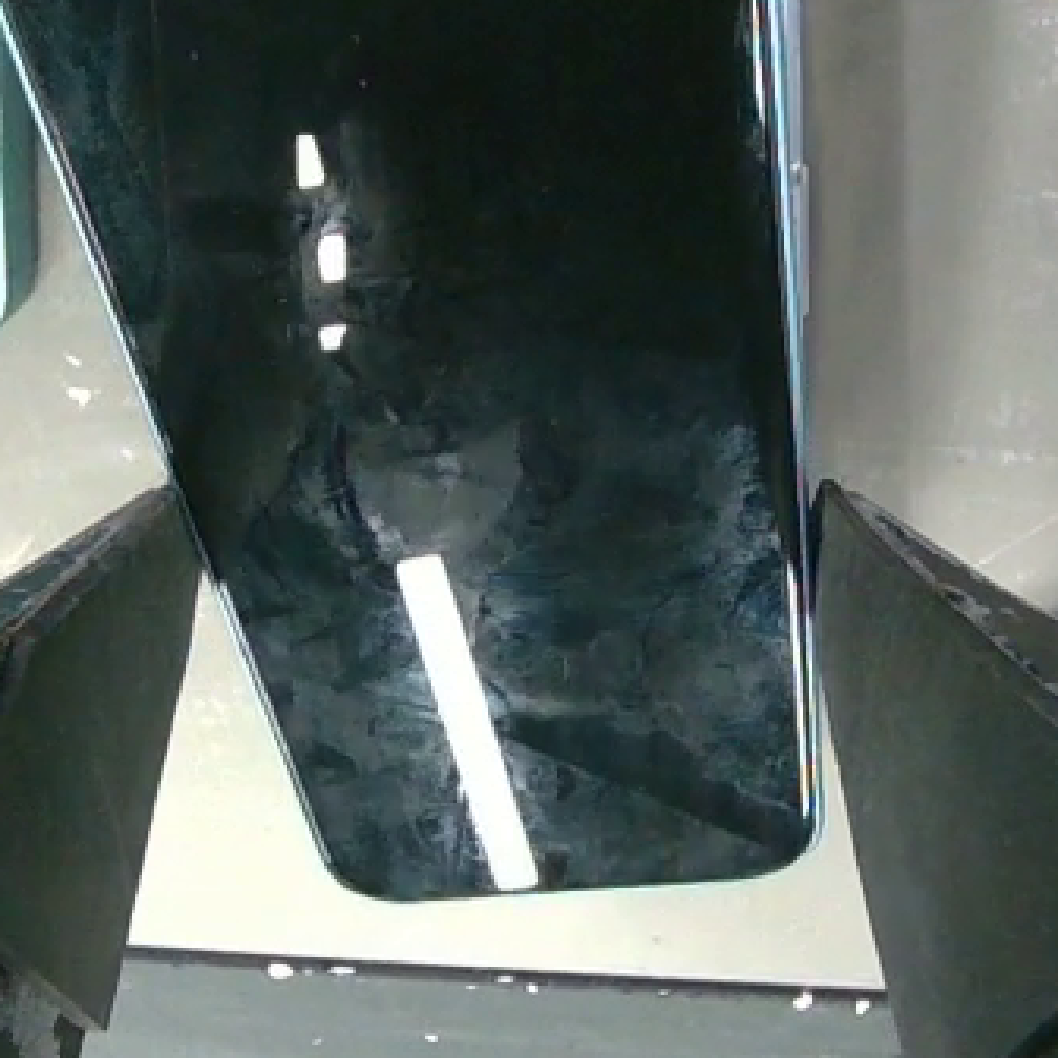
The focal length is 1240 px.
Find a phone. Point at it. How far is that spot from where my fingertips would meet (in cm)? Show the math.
Where the fingertips would meet: pixel (507, 515), depth ~ 14.9 cm
Phone: pixel (401, 61), depth ~ 11.5 cm
Ahead = object depth - fingertip depth = 11.5 - 14.9 = -3.4 cm
Right of the fingertips ~ -0.9 cm
Down from the fingertips ~ -4.7 cm
Distance = sqrt(ahead**2 + right**2 + down**2) = sqrt((-3.4)**2 + (-0.9)**2 + (-4.7)**2) = 5.9 cm
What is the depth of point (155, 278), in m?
0.13
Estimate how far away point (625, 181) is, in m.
0.12
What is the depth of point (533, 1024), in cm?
23.9
